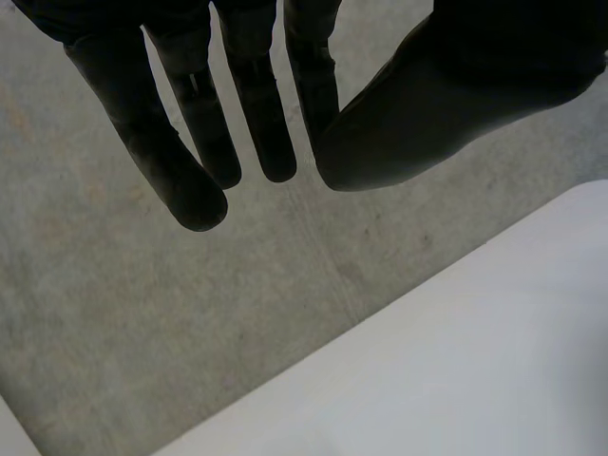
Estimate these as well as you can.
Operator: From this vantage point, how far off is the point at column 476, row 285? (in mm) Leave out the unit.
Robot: 675
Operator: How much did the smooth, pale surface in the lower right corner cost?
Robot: I can't tell its price from the photo.
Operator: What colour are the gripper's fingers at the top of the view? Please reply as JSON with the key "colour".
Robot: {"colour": "black"}
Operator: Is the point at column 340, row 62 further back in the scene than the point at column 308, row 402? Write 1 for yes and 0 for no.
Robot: 1
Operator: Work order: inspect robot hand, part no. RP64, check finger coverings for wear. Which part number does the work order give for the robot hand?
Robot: The work order gives the part number as RP64.
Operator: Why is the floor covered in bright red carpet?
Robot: The floor isn't covered in red carpet; it's a bare, greyish surface that looks like concrete.
